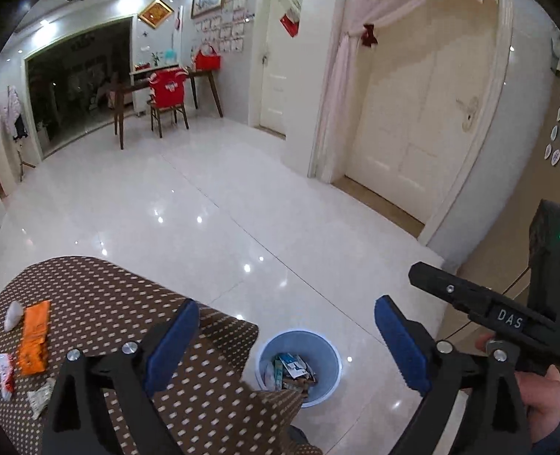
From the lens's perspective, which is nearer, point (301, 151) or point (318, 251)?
point (318, 251)

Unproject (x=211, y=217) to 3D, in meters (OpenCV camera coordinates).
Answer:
(-0.421, -0.064, 1.348)

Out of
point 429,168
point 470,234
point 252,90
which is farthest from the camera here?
point 252,90

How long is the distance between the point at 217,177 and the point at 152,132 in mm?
1644

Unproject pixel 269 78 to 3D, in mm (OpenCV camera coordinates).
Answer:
(-124, -1676, 2153)

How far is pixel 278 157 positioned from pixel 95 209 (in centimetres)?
164.4

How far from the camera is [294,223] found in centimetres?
137.4

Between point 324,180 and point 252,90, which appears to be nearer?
point 324,180

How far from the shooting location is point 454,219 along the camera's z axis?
3.782 ft

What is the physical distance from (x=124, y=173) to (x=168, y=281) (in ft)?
4.510

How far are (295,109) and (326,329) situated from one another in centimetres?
147.8

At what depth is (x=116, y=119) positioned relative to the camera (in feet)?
7.865

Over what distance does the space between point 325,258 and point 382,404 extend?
79.0cm

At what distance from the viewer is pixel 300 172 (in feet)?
5.954

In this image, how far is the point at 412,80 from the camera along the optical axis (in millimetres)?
1089

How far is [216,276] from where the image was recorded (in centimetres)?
105.0

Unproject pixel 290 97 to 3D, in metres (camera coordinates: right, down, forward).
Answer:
(0.073, -0.981, 1.512)

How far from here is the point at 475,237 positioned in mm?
1071

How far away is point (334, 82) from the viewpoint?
48.42 inches

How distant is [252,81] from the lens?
2.210 metres

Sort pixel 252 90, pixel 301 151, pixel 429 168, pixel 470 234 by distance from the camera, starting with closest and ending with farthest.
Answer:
1. pixel 470 234
2. pixel 429 168
3. pixel 301 151
4. pixel 252 90

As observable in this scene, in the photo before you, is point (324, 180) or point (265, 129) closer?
point (324, 180)

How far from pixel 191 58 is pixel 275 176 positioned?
2.932 meters
